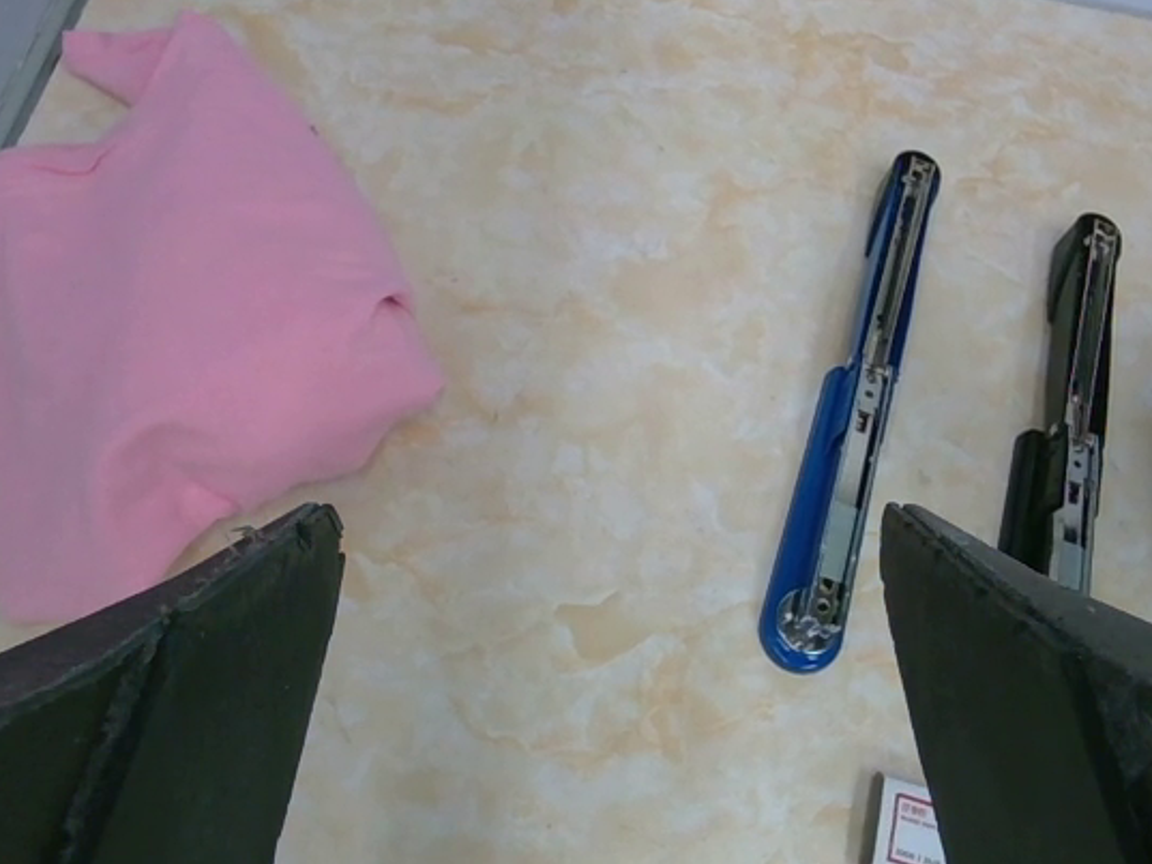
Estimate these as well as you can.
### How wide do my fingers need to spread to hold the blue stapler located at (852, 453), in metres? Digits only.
0.034

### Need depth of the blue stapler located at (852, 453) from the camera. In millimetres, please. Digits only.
428

